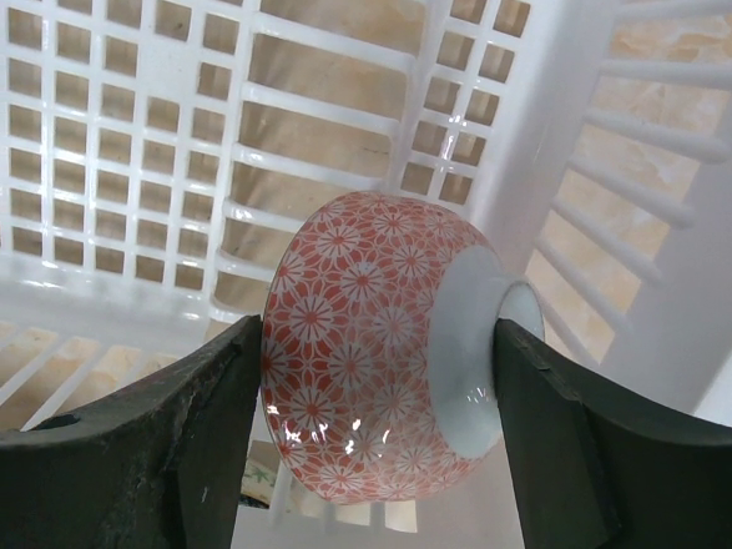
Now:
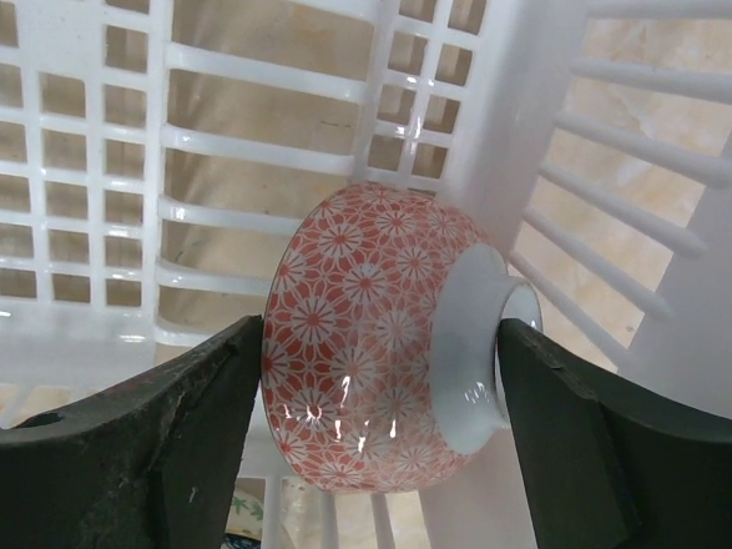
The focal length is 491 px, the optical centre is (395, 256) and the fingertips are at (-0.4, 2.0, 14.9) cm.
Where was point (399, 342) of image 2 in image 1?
[396, 338]
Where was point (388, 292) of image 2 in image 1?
[385, 289]
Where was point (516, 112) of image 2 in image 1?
[535, 153]
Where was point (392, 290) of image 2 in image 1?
[388, 286]
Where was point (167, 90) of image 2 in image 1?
[240, 116]
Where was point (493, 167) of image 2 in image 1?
[512, 199]
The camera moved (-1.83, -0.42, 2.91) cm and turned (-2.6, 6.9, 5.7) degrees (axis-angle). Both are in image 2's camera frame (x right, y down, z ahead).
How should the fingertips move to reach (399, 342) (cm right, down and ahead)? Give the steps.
Same point in image 1: (396, 338)
Lens distortion: small
Without the rotation = (396, 338) rotated by (2.6, -6.9, -5.7) degrees = (344, 318)
Disparity in x = 344 - 399 = -55 px
Pixels from centre = 344 - 395 = -51 px
Depth = (focal length * move right - pixels from centre * move ahead) / disparity = (491 * (-1.83) - (-51) * 2.91) / (-55) = (-898.53 - (-148.41)) / (-55) = -750.12 / (-55) = 13.6 cm
Right of the camera = (x - centre x) * depth / focal length = (399 - 395) * 13.6 / 491 = 0.1 cm
Down from the camera = (y - centre y) * depth / focal length = (342 - 256) * 13.6 / 491 = 2.4 cm
From the fingertips = (right, down, depth) - fingertips = (0.1, 2.4, 13.6) - (-0.4, 2.0, 14.9) = (0.5, 0.4, -1.3) cm
Between the fingers? yes
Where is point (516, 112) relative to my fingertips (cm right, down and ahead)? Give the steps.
Same point in image 1: (535, 153)
Lens distortion: small
Without the rotation = (535, 153) rotated by (2.6, -6.9, -5.7) degrees = (462, 122)
Disparity in x = 462 - 516 = -54 px
Pixels from centre = 462 - 395 = 67 px
Depth = (focal length * move right - pixels from centre * move ahead) / disparity = (491 * (-1.83) - 67 * 2.91) / (-54) = (-898.53 - 194.97) / (-54) = -1093.5 / (-54) = 20.2 cm
Right of the camera = (x - centre x) * depth / focal length = (516 - 395) * 20.2 / 491 = 5.0 cm
Down from the camera = (y - centre y) * depth / focal length = (112 - 256) * 20.2 / 491 = -5.9 cm
From the fingertips = (right, down, depth) - fingertips = (5.0, -5.9, 20.2) - (-0.4, 2.0, 14.9) = (5.4, -7.9, 5.3) cm
Between the fingers? no
